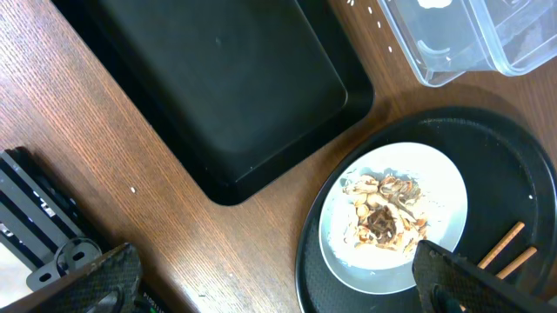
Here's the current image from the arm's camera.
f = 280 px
1. Quick one: is the black tray @ (499, 157) leftward of the tool tip? Reply YES or NO.
NO.
2. how far forward must the claw go to be level with the black tray @ (499, 157)
About 0.251 metres.
